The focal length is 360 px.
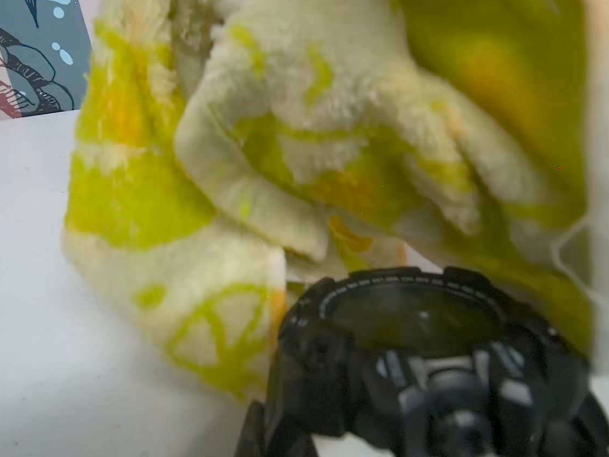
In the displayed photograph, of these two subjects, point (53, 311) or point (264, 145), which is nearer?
point (264, 145)

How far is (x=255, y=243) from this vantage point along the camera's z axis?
99 mm

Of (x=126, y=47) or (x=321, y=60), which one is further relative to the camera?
(x=126, y=47)

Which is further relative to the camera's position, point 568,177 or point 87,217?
point 87,217

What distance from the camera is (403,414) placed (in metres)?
0.070

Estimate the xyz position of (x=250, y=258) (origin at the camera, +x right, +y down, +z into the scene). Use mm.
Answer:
(-15, 7, 99)

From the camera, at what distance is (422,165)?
0.072 m

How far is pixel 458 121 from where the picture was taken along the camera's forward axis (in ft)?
0.223

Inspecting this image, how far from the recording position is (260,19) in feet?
0.241

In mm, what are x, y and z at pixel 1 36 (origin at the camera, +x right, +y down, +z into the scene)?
(-311, -185, 338)

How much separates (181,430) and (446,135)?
11.8 cm

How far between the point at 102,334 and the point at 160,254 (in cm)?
7.5

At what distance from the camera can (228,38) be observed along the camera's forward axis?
0.076m

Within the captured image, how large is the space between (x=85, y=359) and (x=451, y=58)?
0.156m

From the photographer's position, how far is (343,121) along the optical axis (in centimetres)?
7.3

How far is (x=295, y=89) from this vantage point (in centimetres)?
7.5

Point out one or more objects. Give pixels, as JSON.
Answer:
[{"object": "dial", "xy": [413, 312]}, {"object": "black watch", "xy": [419, 360]}]
